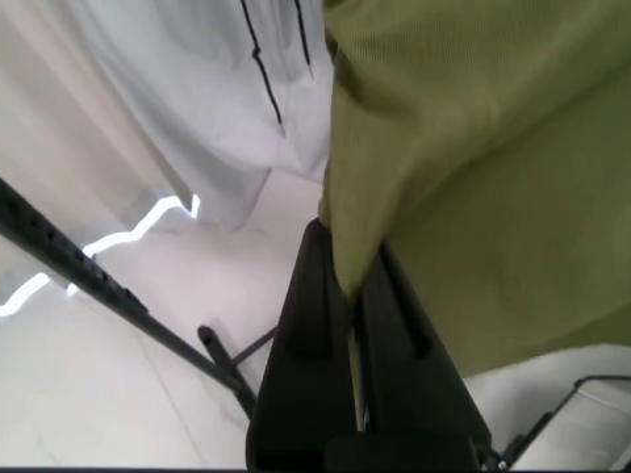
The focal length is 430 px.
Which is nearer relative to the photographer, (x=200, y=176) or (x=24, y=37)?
(x=200, y=176)

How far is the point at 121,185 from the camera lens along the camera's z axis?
119.7 centimetres

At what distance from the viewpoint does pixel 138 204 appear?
1.27 metres

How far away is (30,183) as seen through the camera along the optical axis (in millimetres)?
1035

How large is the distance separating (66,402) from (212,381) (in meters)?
0.39

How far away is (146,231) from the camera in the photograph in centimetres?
132.4

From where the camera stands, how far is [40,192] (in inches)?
41.92

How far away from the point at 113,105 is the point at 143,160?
0.631 feet

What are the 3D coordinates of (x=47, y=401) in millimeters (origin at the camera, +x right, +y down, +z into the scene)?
(-682, 421, 1057)

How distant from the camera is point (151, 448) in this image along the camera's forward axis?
956 millimetres

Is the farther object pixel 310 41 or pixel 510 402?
pixel 510 402

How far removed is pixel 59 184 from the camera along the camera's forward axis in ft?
3.56

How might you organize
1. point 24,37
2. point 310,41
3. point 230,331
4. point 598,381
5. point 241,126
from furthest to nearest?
point 230,331 → point 24,37 → point 598,381 → point 241,126 → point 310,41

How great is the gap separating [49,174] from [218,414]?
72.8 centimetres

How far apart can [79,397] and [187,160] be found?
2.524 ft

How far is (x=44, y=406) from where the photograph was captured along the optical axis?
105.0cm

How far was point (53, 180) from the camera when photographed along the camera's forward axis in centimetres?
106.7

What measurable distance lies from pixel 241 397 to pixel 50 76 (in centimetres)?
83.1

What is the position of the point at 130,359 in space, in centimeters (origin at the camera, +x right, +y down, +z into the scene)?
(-47.8, 31.9, 108.7)

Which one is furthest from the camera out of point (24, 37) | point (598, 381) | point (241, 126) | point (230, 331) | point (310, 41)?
point (230, 331)

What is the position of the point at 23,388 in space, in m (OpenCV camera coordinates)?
(-0.768, 0.399, 1.085)

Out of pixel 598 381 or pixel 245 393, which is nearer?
pixel 598 381

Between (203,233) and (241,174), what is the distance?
0.66 metres
